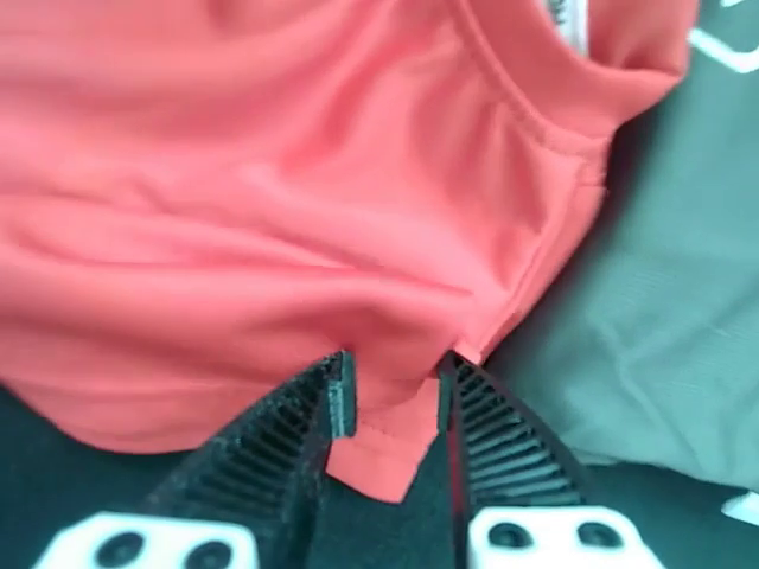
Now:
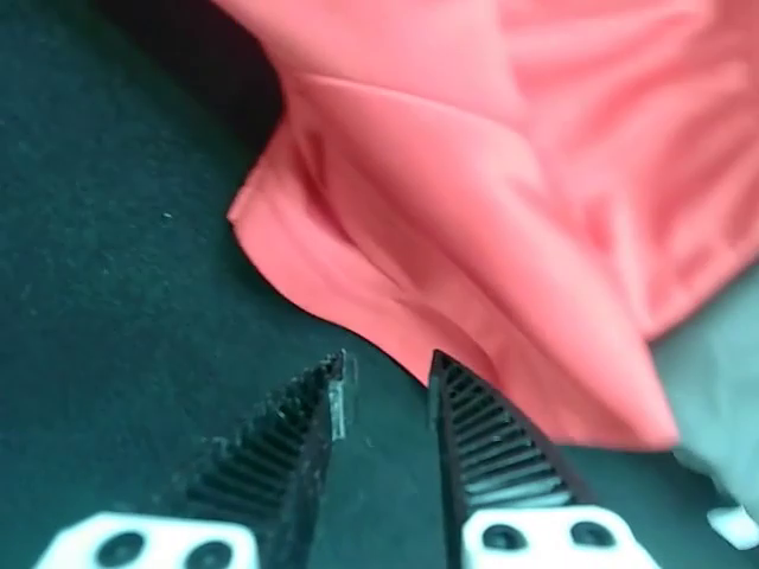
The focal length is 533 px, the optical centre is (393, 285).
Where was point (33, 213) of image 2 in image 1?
out of view
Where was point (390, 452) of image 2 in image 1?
[321, 544]
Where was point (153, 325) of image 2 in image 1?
[24, 504]
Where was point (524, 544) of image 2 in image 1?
on the gripper
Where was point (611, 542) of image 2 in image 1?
on the gripper
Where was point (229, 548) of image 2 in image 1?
on the gripper
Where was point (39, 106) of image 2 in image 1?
out of view
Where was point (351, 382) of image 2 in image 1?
on the gripper
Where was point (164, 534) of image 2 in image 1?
on the gripper
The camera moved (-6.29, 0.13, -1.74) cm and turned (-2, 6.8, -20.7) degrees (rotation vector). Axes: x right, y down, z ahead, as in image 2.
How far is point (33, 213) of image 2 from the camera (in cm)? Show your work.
Match in image 1: out of view, so can't triangulate
Estimated depth ≈ 13.6 cm
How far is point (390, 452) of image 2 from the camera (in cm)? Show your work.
Match in image 1: (321, 544)
Lens distortion: small
Corrected for the turn = (321, 544) rotated by (2, -6.8, 20.7) degrees = (172, 476)
Parallax in x = 172 - 390 = -218 px
Pixels from centre = 172 - 393 = -221 px
Depth = (focal length × move right - pixels from centre × move ahead) / parallax = (533 × (-6.29) - (-221) × (-1.74)) / (-218) = (-3352.57 - 384.54) / (-218) = -3737.11 / (-218) = 17.1 cm
